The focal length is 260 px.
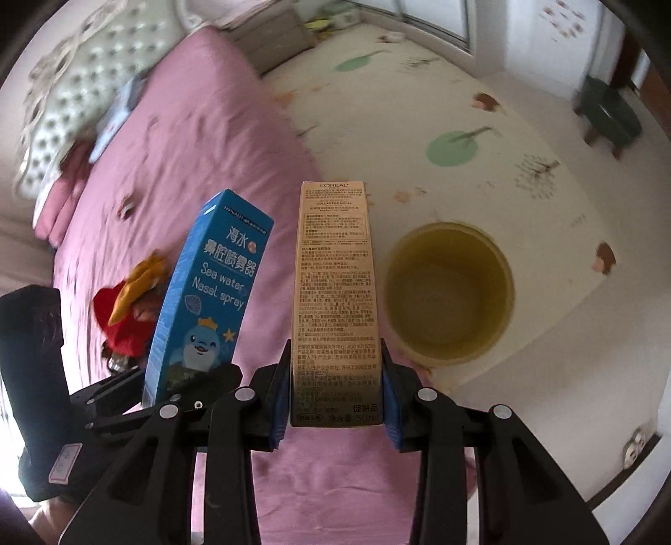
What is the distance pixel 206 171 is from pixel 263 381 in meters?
0.43

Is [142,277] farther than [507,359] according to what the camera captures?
No

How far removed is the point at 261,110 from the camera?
0.43 metres

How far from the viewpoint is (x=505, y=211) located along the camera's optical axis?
2.216 ft

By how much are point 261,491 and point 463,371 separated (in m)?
0.64

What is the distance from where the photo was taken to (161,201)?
0.42 meters

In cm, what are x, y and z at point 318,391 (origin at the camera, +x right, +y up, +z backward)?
(-0.6, -4.2, -9.3)

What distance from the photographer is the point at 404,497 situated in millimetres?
192

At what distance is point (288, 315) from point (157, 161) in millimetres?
536

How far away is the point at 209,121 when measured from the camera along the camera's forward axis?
0.42 meters

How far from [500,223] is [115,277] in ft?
3.60

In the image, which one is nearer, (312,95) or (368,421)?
(368,421)

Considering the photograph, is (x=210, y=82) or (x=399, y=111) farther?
(x=399, y=111)

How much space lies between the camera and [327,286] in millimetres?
110

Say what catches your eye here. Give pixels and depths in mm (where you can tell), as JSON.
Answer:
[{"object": "dark green stool", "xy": [608, 113]}, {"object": "yellow-green round bin", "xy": [448, 294], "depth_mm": 662}, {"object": "pink bed", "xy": [188, 147], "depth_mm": 423}, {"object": "patterned floor mat", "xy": [482, 126], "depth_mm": 730}, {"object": "small red-and-white wrapper", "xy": [126, 206], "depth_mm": 450}]

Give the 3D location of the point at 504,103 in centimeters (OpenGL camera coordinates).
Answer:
(71.5, 74.9, -70.6)

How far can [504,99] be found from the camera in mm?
706

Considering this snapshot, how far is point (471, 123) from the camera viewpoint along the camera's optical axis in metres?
0.75
